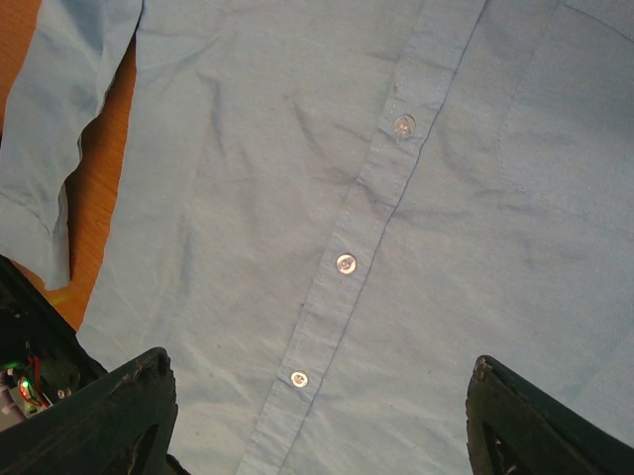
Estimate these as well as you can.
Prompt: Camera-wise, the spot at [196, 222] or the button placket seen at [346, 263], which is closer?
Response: button placket seen at [346, 263]

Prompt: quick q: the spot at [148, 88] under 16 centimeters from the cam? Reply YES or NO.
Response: NO

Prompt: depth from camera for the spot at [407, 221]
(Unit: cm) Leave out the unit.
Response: 21.3

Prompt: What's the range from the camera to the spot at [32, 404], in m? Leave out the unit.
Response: 0.410

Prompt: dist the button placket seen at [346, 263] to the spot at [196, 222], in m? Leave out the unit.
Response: 0.119

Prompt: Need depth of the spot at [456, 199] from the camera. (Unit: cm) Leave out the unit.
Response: 20.1

